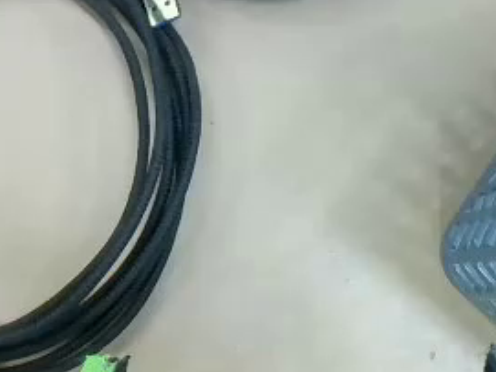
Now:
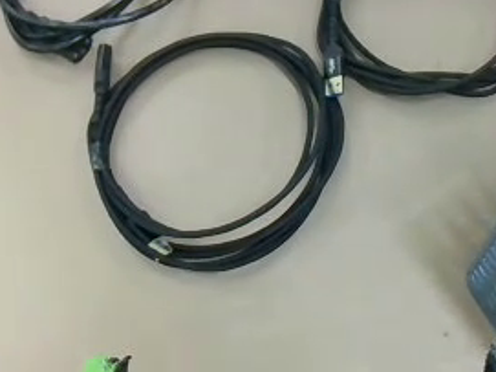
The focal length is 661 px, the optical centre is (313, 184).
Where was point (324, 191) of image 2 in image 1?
[191, 190]
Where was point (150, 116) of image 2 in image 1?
out of view
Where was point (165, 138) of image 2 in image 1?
out of view
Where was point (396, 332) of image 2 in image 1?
out of view
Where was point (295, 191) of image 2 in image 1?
[142, 199]
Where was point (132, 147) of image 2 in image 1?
out of view
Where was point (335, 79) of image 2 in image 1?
out of view
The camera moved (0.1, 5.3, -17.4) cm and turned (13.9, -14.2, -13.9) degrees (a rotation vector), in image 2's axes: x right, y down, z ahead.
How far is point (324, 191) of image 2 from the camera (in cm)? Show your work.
Same point in image 1: (191, 190)
Lens distortion: small
Without the rotation = (191, 190) rotated by (-13.9, 14.2, 13.9) degrees = (337, 342)
Disparity in y = 342 - 191 = 151 px
Pixels from centre = 342 - 184 = 158 px
Depth = (focal length · move down - pixels from centre · move ahead) / disparity = (661 · 5.3 - 158 · (-17.4)) / 151 = (3503.3 - (-2749.2)) / 151 = 6252.5 / 151 = 41.4 cm
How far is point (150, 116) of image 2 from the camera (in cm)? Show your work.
Same point in image 1: out of view, so can't triangulate
Depth by eye ≈ 43.9 cm
